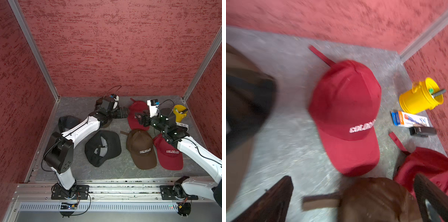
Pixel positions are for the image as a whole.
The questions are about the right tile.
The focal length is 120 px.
Prompt: Along the approach axis only, how far from the fingertips to the stapler at 423,131, in cm?
Response: Around 30.6 cm.

Prompt: The gripper must shift which way to line up with the stapler at 423,131, left or right?
Response: Right.

